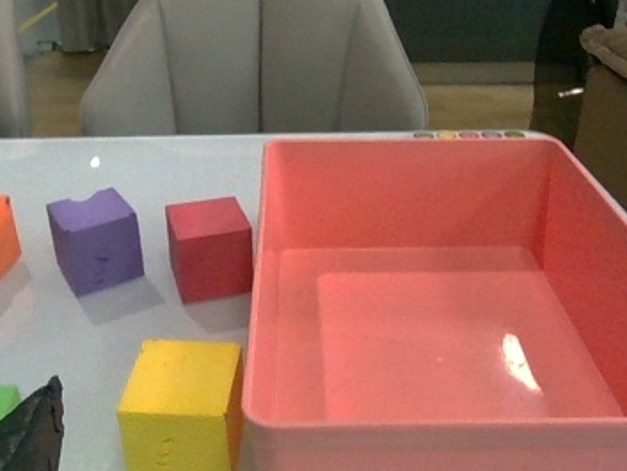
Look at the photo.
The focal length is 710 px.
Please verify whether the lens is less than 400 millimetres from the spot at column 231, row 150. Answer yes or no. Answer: No.
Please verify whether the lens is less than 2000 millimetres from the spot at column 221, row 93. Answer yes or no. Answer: Yes.
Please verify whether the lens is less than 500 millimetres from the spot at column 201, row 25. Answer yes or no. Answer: No.
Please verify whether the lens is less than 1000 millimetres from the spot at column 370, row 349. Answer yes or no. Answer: Yes.
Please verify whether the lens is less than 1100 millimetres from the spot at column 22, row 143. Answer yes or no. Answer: Yes.
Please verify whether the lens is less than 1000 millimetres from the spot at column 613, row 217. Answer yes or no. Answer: Yes.
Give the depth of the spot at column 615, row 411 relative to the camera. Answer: Maybe 465 millimetres.
